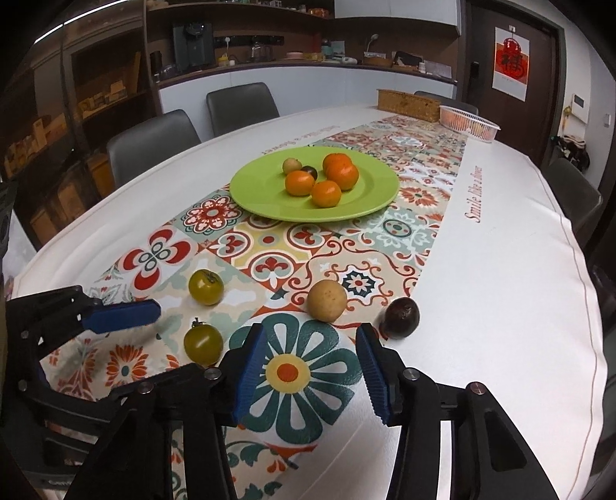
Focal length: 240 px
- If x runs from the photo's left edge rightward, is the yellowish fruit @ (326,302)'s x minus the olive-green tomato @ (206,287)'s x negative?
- No.
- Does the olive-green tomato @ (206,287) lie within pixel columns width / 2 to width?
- No.
